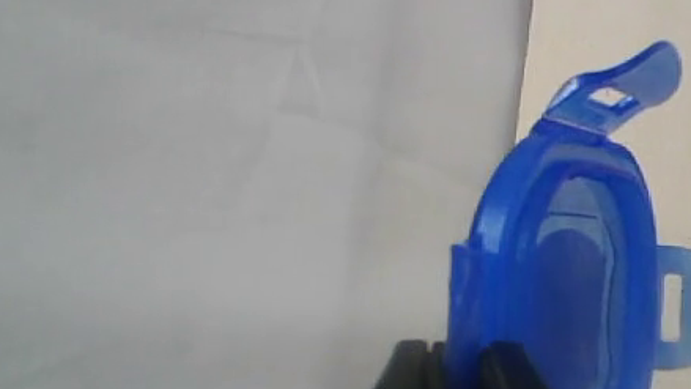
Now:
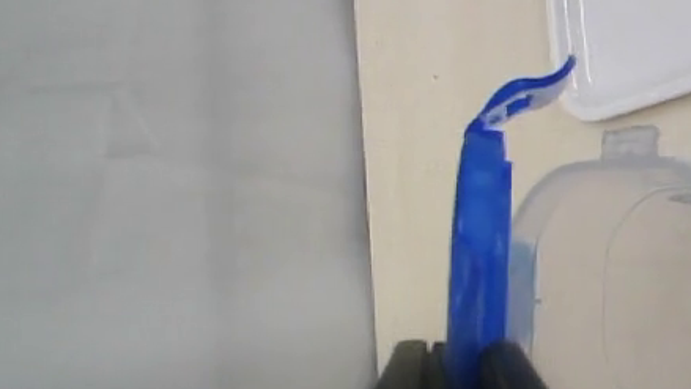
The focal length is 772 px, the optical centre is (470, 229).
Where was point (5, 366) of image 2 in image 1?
[145, 288]
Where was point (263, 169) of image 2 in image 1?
[415, 152]
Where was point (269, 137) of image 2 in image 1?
[427, 123]
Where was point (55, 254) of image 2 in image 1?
[212, 192]
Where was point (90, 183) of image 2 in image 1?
[256, 131]
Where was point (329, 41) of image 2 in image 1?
[501, 41]
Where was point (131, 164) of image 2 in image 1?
[296, 121]
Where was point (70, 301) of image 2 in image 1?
[215, 240]
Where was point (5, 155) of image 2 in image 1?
[187, 88]
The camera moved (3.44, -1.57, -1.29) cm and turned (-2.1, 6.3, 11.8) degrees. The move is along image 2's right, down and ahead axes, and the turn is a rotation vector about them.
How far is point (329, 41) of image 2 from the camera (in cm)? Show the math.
In image 1: (501, 41)
Lens distortion: small
With the camera's turn undone = (501, 41) rotated by (2.1, -6.3, -11.8) degrees = (374, 16)
Shift in x = 374 - 329 = 45 px
Pixels from centre = 374 - 470 = -96 px
Depth = (focal length * move right - pixels from centre * move ahead) / shift = (772 * 3.44 - (-96) * (-1.29)) / 45 = (2655.68 - 123.84) / 45 = 2531.84 / 45 = 56.3 cm
